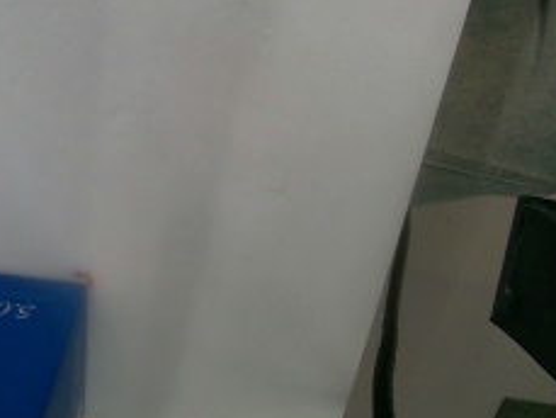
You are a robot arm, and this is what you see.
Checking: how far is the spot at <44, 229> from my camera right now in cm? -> 23.3
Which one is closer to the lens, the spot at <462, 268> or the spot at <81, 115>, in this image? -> spot at <81, 115>
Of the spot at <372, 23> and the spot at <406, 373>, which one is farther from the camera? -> spot at <406, 373>
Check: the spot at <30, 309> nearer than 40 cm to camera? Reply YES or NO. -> YES
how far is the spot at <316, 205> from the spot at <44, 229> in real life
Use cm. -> 12.7
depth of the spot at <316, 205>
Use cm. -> 24.8
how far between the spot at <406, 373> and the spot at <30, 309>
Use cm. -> 108.0
